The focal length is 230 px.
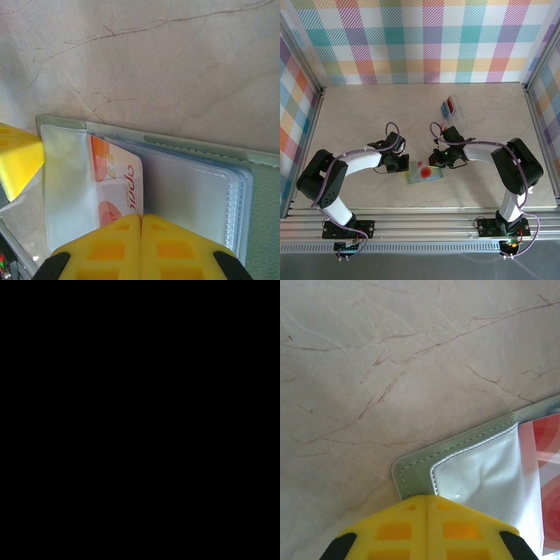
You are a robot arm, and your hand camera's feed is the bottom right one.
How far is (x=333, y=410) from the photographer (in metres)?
0.07

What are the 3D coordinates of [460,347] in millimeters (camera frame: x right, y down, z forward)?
(15, -27, 85)

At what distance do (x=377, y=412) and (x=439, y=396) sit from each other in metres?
0.02

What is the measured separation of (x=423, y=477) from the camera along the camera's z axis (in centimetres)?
8.9

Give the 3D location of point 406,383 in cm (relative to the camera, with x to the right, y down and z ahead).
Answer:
(-0.5, -1.3, 8.1)

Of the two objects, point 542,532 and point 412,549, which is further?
point 542,532

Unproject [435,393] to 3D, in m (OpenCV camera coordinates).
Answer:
(0.006, -0.010, 0.086)

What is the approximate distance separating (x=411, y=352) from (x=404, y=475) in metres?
0.04

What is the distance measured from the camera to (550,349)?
101mm

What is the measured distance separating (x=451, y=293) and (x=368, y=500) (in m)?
0.08

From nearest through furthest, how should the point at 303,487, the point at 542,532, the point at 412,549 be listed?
the point at 412,549, the point at 303,487, the point at 542,532

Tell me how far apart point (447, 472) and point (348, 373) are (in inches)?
2.08

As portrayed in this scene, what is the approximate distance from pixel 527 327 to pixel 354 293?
0.07 meters

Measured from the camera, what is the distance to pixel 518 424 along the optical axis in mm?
102

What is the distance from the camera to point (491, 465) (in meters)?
0.10

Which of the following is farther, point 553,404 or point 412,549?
point 553,404

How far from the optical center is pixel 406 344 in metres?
0.08

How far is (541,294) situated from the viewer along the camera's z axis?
0.09m

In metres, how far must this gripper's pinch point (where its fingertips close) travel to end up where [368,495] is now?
0.02

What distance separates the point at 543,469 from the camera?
111 mm

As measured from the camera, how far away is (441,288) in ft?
0.25

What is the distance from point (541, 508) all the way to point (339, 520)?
0.10 metres

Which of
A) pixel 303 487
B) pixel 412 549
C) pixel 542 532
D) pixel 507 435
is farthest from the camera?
pixel 542 532

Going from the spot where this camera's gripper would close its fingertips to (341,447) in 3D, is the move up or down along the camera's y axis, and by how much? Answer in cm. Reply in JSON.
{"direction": "up", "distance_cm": 2.6}

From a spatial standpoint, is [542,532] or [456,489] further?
[542,532]

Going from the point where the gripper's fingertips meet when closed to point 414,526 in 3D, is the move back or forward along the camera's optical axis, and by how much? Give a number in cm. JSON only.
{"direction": "back", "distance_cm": 2.5}

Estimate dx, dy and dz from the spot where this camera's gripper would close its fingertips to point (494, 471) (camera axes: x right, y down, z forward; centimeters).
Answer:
(3.1, -1.3, 0.8)
